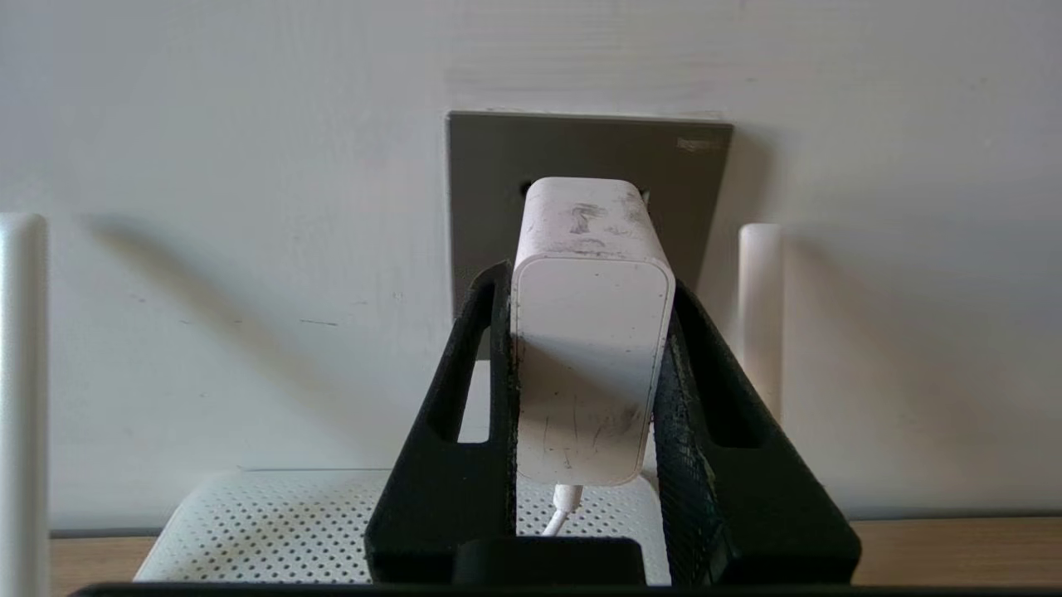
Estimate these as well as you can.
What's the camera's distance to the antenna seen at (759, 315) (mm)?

Looks like 192 millimetres.

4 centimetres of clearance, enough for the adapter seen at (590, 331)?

yes

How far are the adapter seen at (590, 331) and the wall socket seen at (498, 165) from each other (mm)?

Around 84 millimetres, point to point.

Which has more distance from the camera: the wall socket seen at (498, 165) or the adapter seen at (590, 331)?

It's the wall socket.

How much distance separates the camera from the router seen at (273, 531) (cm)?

The depth is 22.1 centimetres.

